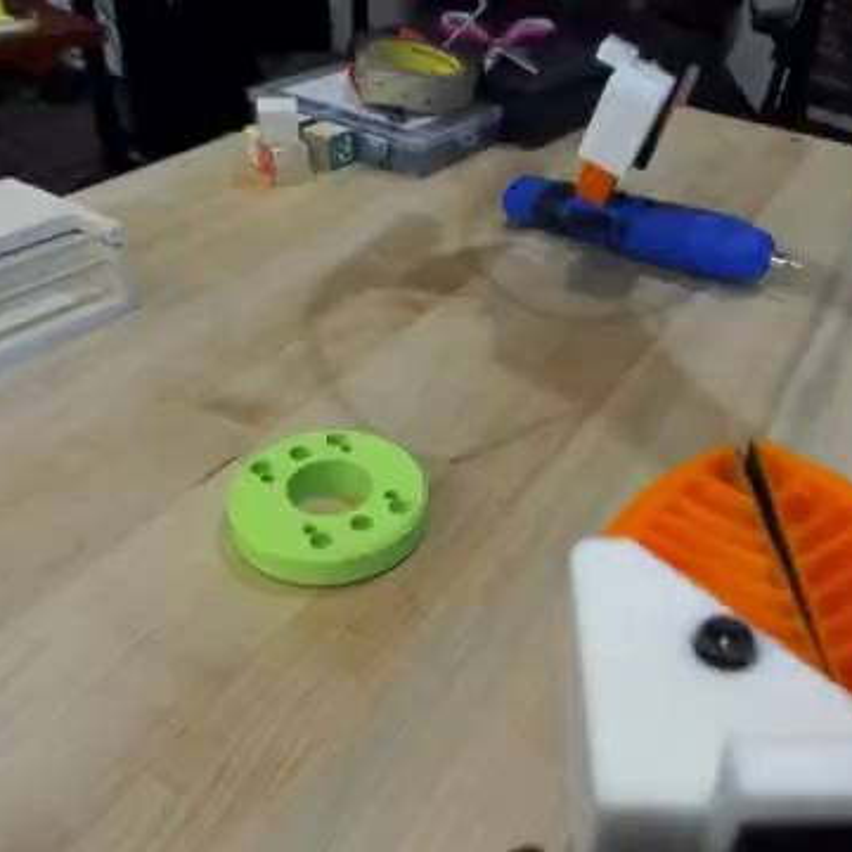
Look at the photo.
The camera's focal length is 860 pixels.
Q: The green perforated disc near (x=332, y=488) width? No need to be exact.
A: 3 in.
